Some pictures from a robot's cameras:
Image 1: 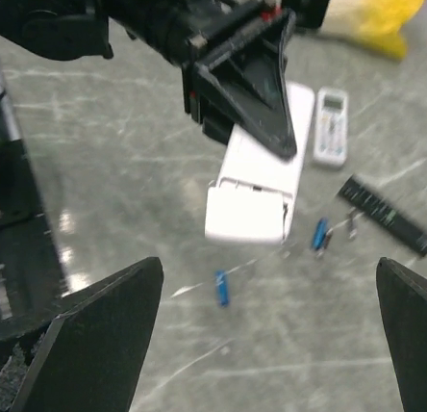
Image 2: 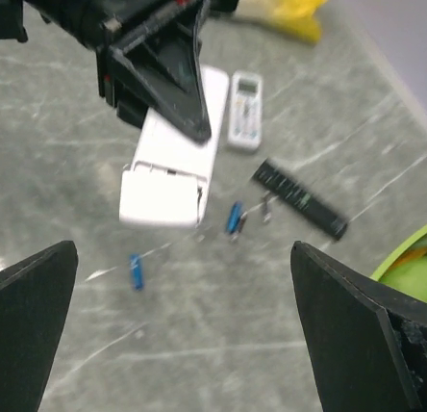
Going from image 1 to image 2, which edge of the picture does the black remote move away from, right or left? Right
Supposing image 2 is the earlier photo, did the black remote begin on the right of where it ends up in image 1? No
